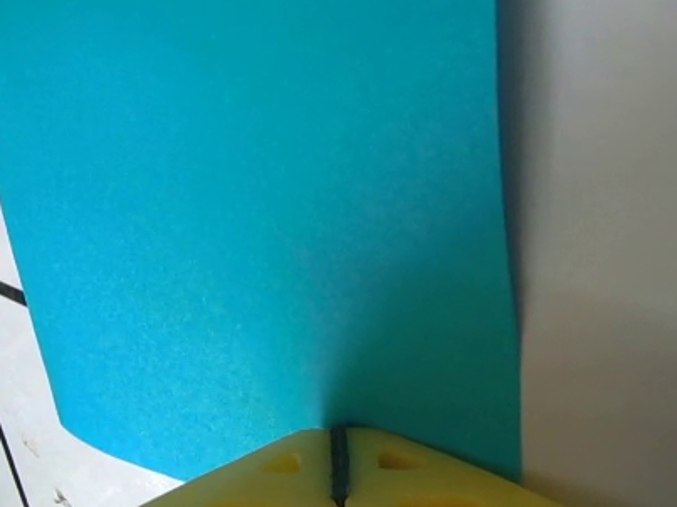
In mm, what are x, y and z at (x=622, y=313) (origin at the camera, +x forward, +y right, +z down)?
(63, 27, 6)

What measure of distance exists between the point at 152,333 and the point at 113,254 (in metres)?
0.01

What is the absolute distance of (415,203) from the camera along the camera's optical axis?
2.81 inches

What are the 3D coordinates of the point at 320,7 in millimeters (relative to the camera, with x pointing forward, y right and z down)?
(68, -2, -26)

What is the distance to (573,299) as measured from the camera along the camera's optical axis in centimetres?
6.5

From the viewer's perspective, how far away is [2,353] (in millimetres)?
161

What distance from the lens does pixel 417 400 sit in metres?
0.08

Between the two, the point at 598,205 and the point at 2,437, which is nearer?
the point at 598,205

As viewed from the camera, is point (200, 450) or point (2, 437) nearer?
point (200, 450)

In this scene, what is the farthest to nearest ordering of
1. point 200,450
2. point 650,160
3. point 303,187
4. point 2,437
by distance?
1. point 2,437
2. point 200,450
3. point 303,187
4. point 650,160

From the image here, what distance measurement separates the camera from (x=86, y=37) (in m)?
0.09

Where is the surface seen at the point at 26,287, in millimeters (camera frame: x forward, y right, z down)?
(135, -64, 7)

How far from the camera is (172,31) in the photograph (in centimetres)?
8.2

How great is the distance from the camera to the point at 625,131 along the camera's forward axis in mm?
56

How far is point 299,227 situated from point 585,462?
4.2cm

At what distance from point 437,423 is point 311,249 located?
2.6cm

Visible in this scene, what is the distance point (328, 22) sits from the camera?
2.69 inches

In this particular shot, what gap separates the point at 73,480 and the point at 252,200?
4.57 inches

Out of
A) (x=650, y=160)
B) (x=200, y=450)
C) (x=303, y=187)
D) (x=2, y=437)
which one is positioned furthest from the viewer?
(x=2, y=437)

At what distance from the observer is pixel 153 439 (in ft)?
0.42

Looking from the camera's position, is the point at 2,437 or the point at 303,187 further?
the point at 2,437

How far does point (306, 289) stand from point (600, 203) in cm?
3.9
